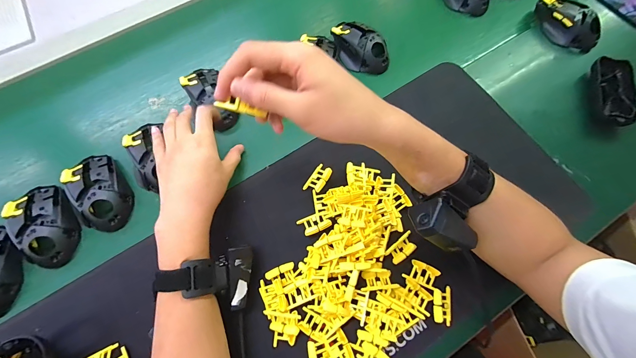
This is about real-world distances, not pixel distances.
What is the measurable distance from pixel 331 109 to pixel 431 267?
0.806ft

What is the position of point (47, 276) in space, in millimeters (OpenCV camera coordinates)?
(-364, 132, 377)

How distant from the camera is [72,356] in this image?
1.062 ft

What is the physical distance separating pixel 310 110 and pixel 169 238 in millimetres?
197

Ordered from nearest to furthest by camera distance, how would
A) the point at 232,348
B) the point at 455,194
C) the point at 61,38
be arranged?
the point at 455,194 → the point at 232,348 → the point at 61,38

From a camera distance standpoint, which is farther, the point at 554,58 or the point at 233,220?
the point at 554,58

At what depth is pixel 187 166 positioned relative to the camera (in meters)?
0.315

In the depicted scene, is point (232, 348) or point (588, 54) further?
point (588, 54)

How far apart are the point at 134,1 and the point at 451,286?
2.414 feet

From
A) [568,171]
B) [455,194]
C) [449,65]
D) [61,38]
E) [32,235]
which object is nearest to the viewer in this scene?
[455,194]

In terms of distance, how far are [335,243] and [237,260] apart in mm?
116

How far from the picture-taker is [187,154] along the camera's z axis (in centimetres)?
32.6

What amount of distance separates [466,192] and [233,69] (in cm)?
23.2

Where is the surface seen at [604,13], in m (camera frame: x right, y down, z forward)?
(0.500, -0.289, 0.488)

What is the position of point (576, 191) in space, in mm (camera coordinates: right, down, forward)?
(359, 17, 388)

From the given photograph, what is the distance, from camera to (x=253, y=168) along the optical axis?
1.381 feet

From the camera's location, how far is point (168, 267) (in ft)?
0.917

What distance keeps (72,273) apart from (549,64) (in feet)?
2.595

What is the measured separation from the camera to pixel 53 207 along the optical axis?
1.228 ft

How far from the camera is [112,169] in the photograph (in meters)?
0.394

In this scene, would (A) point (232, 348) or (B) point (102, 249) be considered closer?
(A) point (232, 348)

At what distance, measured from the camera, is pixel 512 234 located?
272 mm

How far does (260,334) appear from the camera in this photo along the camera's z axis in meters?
0.327
